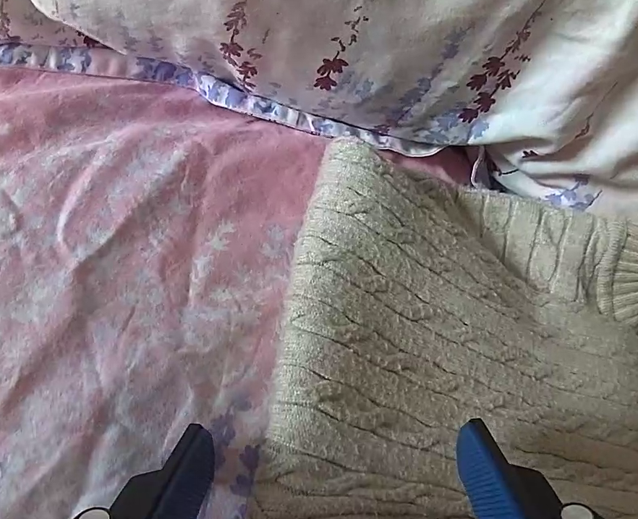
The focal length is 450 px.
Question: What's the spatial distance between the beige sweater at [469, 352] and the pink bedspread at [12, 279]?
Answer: 167 mm

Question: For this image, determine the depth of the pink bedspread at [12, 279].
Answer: 123 mm

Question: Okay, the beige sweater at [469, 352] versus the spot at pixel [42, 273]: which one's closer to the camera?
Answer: the spot at pixel [42, 273]

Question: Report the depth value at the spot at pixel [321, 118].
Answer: 208 mm

